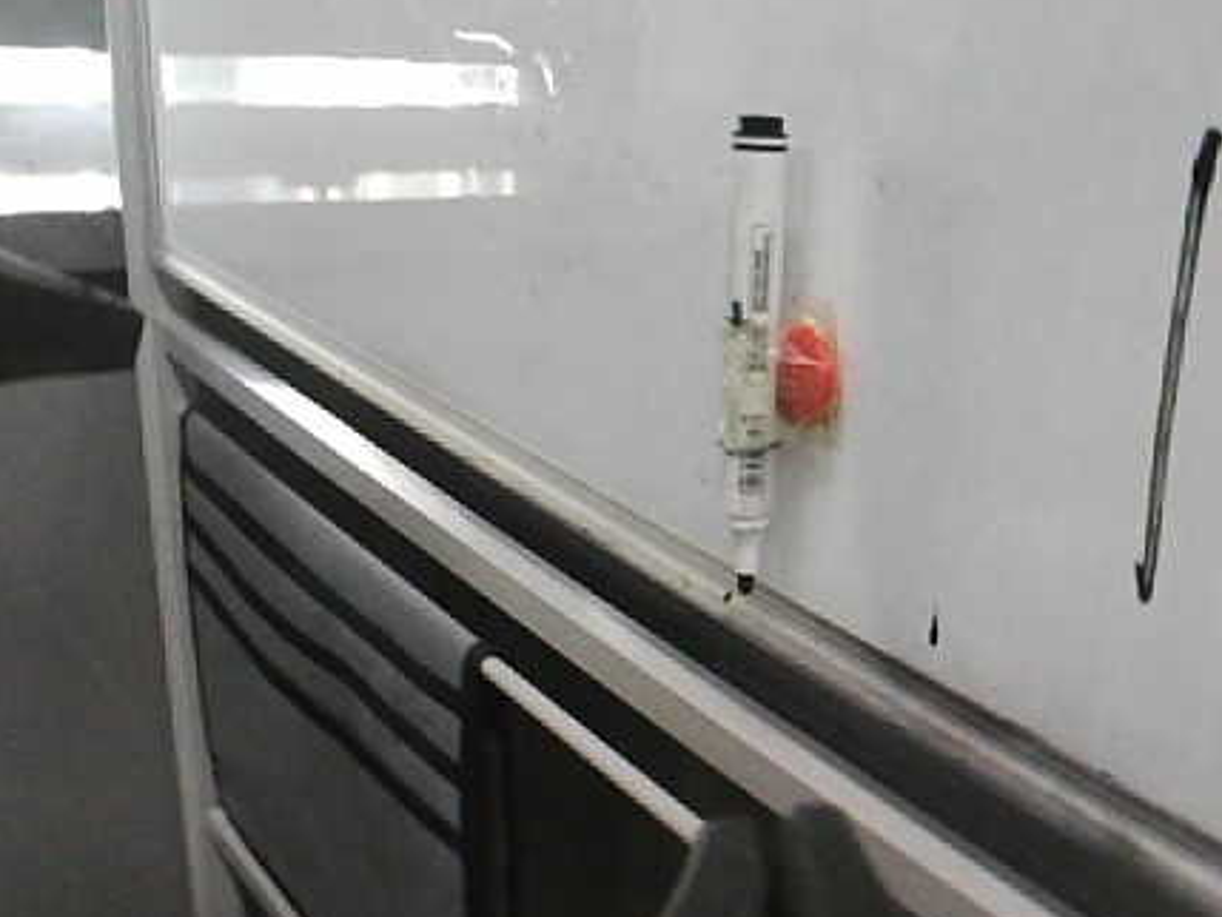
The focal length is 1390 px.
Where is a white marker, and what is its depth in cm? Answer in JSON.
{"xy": [759, 169], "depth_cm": 36.8}
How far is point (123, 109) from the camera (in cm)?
82.9
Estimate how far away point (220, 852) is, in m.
1.042
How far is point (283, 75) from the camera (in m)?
0.660
